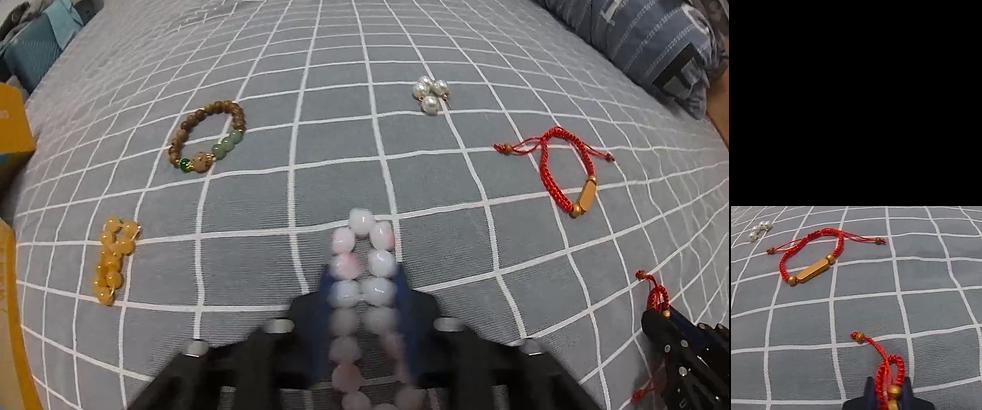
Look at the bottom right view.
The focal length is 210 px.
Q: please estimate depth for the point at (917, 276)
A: 15.7 centimetres.
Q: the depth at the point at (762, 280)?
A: 17.3 centimetres.
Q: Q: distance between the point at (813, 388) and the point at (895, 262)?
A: 11.7 centimetres.
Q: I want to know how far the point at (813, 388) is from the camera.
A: 11.3 centimetres.
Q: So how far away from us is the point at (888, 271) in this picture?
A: 16.3 centimetres.
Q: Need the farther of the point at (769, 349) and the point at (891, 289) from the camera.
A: The point at (891, 289).
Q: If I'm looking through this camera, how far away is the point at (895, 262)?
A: 16.8 centimetres.
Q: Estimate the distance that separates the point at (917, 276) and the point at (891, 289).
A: 2.5 centimetres.
